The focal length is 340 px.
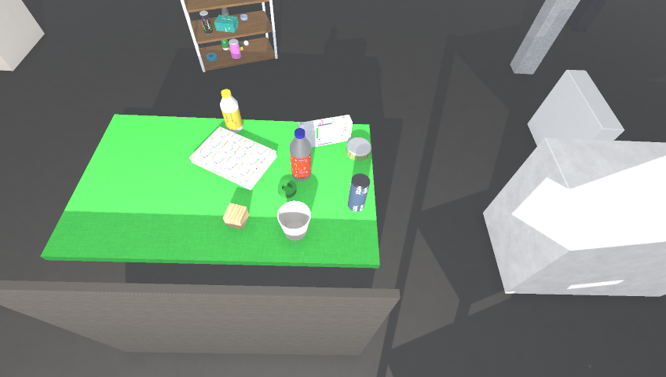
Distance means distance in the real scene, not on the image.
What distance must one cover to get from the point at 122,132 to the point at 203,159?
1.109ft

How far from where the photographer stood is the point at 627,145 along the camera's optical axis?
4.411ft

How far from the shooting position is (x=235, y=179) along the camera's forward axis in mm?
1069

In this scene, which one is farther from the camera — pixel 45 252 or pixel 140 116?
pixel 140 116

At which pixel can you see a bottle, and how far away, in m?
(231, 111), 1.130 m

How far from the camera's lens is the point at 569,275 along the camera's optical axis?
1.395 metres

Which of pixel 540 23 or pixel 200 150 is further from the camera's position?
pixel 540 23

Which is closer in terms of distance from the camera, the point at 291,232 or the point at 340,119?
the point at 291,232

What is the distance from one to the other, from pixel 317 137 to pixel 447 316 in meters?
1.004

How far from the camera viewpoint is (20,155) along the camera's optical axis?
1.906 metres

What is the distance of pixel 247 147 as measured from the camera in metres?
1.140

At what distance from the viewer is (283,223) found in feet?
3.195

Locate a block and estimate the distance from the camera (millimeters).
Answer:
[236,216], 964 millimeters

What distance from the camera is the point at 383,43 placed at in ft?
8.816

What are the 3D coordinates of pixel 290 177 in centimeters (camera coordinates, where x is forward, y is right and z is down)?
(111.3, -14.0, -3.7)

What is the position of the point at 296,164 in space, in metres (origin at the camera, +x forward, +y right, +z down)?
(1.038, -0.111, -0.073)

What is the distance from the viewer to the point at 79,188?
105.0cm

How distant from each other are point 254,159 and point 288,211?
0.816 feet

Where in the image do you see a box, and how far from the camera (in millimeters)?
(327, 130), 1141 millimeters

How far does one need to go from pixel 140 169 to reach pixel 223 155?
26.6cm
